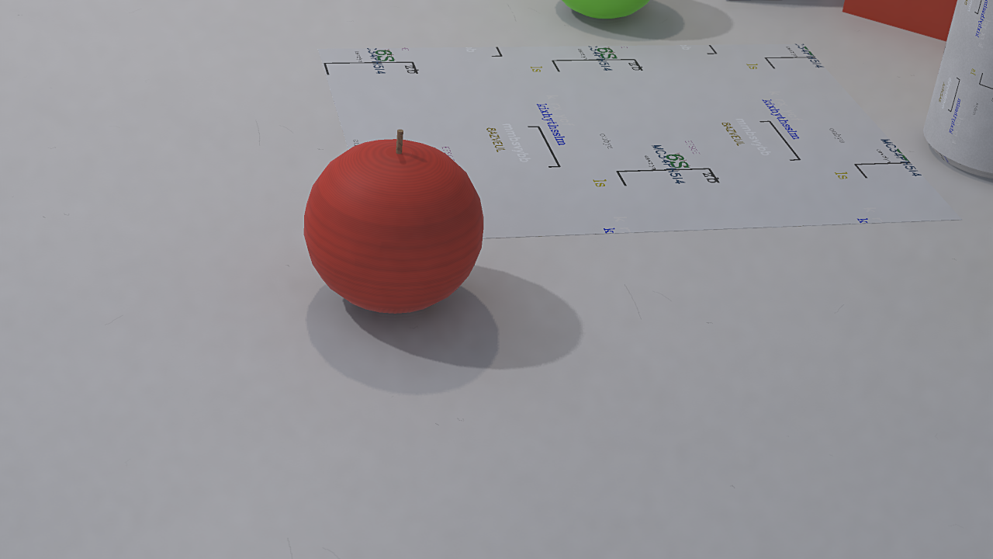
Prompt: What's the camera depth reading for the spot at pixel (x=424, y=303), in mm? Roughly is fine.
Response: 655

Prompt: The spot at pixel (x=124, y=530) or the spot at pixel (x=865, y=126), farther from camera?
Response: spot at pixel (x=865, y=126)

Prompt: Which object has the greater depth, the spot at pixel (x=399, y=461) or the spot at pixel (x=603, y=22)?
Response: spot at pixel (x=603, y=22)

Prompt: Find the distance between the spot at pixel (x=686, y=97) and the camera. Answer in mm. Roughly is fine.
Response: 882

Prompt: Need depth of the spot at pixel (x=705, y=121) from the camera. Answer in mm. Roughly is fine.
Response: 858

